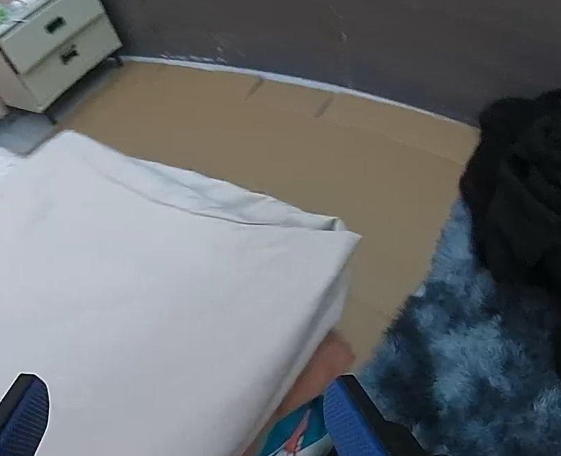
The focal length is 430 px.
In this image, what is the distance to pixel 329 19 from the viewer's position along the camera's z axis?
1244 mm

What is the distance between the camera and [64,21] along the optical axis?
4.446 feet

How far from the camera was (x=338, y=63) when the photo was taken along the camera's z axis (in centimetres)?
136.5

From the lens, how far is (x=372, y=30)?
120.1 cm

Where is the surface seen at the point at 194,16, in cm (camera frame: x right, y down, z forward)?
(-28.3, -80.2, 146.6)

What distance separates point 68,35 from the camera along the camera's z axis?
1.379m

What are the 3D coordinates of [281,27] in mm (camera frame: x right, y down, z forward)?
(32, -673, 1353)

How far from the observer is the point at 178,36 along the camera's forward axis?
1583 mm

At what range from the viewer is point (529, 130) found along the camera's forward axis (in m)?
0.844

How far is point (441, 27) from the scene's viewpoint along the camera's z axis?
107.6 centimetres

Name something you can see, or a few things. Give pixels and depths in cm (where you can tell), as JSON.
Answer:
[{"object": "cream two-drawer nightstand", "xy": [47, 44], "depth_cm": 133.3}, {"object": "garment", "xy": [79, 326]}]
